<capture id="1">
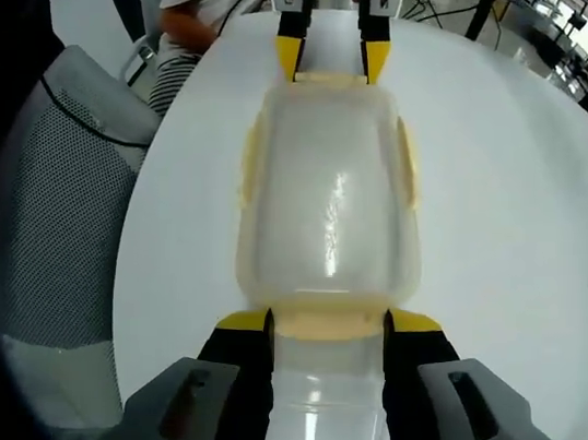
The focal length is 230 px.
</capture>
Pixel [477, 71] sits 21cm from the camera.
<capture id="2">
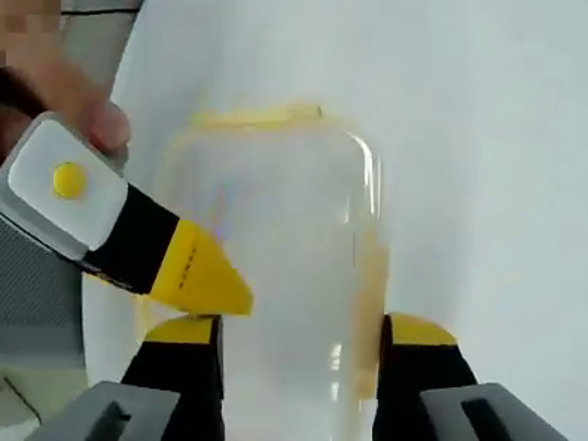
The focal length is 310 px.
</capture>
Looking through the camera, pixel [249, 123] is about 22cm away.
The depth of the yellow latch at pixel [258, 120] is 22cm.
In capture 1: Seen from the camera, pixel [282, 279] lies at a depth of 15cm.
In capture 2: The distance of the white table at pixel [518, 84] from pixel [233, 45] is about 23cm.
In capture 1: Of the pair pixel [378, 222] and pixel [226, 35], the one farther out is pixel [226, 35].
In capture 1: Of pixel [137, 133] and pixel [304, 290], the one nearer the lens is pixel [304, 290].
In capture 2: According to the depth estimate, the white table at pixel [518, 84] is 17cm from the camera.
